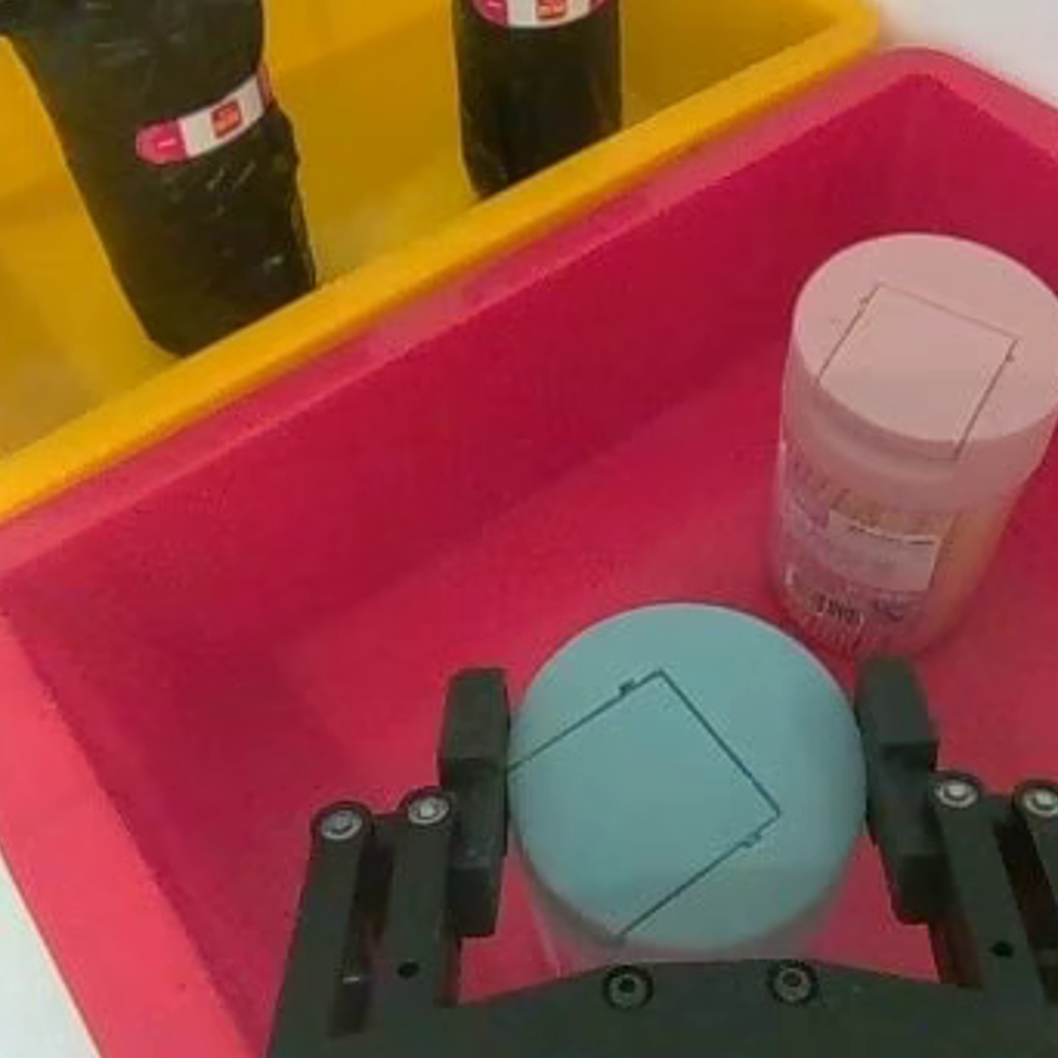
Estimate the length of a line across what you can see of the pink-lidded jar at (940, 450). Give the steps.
Physical size ~ 4.5 cm
Endpoints: (782, 423), (1038, 468)
Apparent size = sqrt((1038 - 782)**2 + (468 - 423)**2) = 260 px
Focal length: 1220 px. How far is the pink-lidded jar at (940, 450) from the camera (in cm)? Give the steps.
Distance = focal length * physical size / apparent size = 1220 * 4.5 / 260 = 21.1 cm
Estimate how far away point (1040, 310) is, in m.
0.214
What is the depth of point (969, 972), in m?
0.124
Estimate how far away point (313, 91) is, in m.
0.382
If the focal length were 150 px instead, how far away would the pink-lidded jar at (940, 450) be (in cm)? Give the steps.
Distance = focal length * physical size / apparent size = 150 * 4.5 / 260 = 2.6 cm
